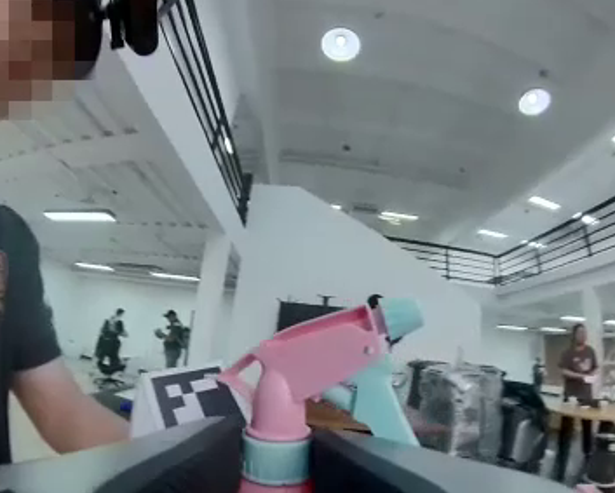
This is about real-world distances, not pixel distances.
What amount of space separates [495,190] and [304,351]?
5353 mm

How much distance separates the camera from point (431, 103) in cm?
328.2

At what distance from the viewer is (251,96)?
3.327 meters

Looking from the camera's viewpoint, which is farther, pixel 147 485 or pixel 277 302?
pixel 277 302

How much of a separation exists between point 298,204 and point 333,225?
532 mm

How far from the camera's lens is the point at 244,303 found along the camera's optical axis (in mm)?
2891

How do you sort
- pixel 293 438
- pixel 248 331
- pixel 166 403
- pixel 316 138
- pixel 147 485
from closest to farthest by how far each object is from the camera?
pixel 147 485 → pixel 293 438 → pixel 166 403 → pixel 248 331 → pixel 316 138

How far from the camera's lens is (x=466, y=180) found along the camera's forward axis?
4.187m

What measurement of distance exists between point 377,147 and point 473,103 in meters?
1.499

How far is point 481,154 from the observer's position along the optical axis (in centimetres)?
370.8

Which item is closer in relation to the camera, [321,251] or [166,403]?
[166,403]

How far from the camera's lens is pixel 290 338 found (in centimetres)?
10.3

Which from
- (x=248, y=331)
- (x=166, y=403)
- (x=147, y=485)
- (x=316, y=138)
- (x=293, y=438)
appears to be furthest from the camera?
(x=316, y=138)

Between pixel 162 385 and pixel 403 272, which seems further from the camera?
pixel 403 272

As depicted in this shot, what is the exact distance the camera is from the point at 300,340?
103 mm

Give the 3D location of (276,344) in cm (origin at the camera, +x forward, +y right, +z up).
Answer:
(10.0, -1.2, -3.9)

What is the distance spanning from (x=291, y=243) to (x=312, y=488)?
318.3 cm

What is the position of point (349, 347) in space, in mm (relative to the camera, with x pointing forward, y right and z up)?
(108, 19, -43)

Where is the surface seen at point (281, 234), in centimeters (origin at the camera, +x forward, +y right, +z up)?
(327.9, -32.3, 15.6)

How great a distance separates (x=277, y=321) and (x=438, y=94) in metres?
3.506

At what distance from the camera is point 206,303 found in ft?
7.969

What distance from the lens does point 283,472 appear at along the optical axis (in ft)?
0.244

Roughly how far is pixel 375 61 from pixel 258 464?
383.3 centimetres
